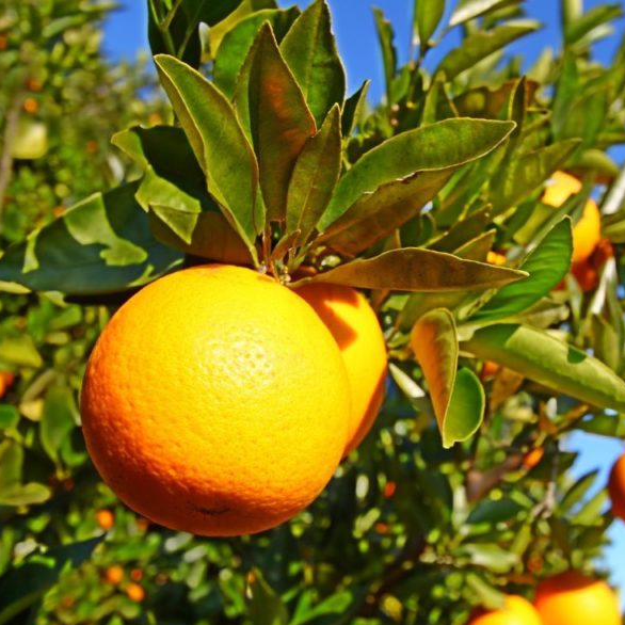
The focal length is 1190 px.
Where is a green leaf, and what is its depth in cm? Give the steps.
Pixel: (418, 272)
Opposite edges: (303, 281), (525, 274)
Size in the image = sqrt((525 - 303)**2 + (281 - 274)**2) = 222 px
True size ~ 6.8 cm
Depth = focal length * true size / size in the image = 1190 * 6.8 / 222 = 36.5 cm
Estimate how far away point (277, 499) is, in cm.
35.3
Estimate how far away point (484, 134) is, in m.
0.351
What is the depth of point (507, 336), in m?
0.428
